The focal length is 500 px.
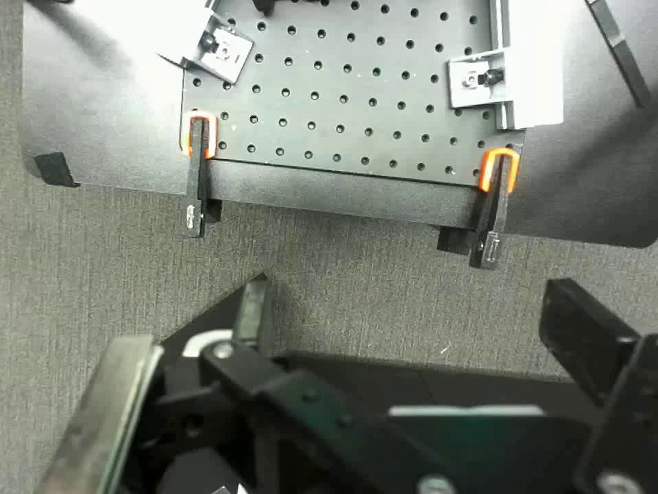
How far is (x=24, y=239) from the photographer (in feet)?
4.094

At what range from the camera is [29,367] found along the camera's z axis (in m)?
1.316

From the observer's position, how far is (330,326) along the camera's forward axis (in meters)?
1.330

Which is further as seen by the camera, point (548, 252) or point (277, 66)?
point (548, 252)

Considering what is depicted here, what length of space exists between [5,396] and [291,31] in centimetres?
132.6

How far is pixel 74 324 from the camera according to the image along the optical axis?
1299mm

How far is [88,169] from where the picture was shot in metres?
0.516

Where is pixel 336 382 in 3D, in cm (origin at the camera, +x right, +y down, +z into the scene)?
(1.6, 30.8, 114.3)

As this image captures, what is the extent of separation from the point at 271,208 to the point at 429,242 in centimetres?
41.2

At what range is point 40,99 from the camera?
0.503 metres

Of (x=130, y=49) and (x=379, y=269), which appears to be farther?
(x=379, y=269)

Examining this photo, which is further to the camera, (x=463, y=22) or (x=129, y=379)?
(x=463, y=22)

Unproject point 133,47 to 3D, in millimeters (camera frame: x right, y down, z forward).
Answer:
(-191, -194, 488)

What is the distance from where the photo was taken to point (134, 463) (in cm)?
8.1

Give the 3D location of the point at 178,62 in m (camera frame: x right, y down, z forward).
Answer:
(-0.145, -0.178, 0.482)

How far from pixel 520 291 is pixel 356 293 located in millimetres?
433

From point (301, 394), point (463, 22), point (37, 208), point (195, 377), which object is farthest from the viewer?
point (37, 208)

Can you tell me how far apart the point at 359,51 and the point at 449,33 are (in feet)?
0.286

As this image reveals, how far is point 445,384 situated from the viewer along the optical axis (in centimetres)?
121.6

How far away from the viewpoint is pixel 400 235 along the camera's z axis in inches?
50.72

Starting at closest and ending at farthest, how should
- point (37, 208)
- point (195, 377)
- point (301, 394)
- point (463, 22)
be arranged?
point (301, 394), point (195, 377), point (463, 22), point (37, 208)

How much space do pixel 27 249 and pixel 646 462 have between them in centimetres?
142.7

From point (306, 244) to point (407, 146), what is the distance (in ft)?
2.608
